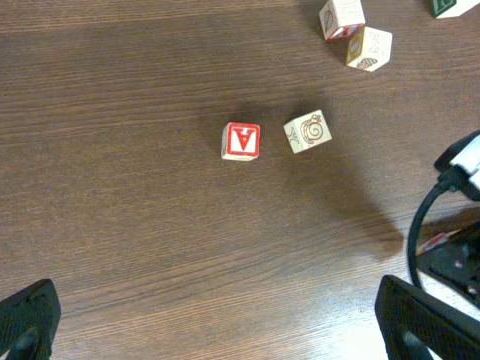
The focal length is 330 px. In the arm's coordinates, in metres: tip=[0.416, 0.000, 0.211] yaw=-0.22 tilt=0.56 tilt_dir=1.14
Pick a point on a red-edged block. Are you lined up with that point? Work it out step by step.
Red-edged block: pixel (240, 139)
Spot straight below the gripper: (188, 236)
Offset right in the image ≈ 0.044 m
Offset up in the image ≈ 0.089 m
Image right, in the arm's axes = (cos(yaw), sin(yaw)) = (cos(-0.22), sin(-0.22)) = (0.976, -0.218)
Image up, in the arm's axes = (-sin(yaw), cos(yaw)) = (0.218, 0.976)
Move = offset right · image right + offset up · image up = 0.044 · (0.976, -0.218) + 0.089 · (0.218, 0.976) = (0.062, 0.077) m
New position = tip + move = (0.416, 0.000) + (0.062, 0.077) = (0.478, 0.077) m
Distance to move = √(0.062² + 0.077²) = 0.099 m
Lined up (within 0.02 m)? 0.099 ≥ 0.02, so no
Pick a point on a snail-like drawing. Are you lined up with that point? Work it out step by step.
Snail-like drawing: pixel (311, 126)
Spot straight below the gripper: (188, 236)
Offset right in the image ≈ 0.112 m
Offset up in the image ≈ 0.104 m
Image right, in the arm's axes = (cos(yaw), sin(yaw)) = (cos(-0.22), sin(-0.22)) = (0.976, -0.218)
Image up, in the arm's axes = (-sin(yaw), cos(yaw)) = (0.218, 0.976)
Move = offset right · image right + offset up · image up = 0.112 · (0.976, -0.218) + 0.104 · (0.218, 0.976) = (0.132, 0.077) m
New position = tip + move = (0.416, 0.000) + (0.132, 0.077) = (0.548, 0.077) m
Distance to move = √(0.132² + 0.077²) = 0.153 m
Lined up (within 0.02 m)? 0.153 ≥ 0.02, so no
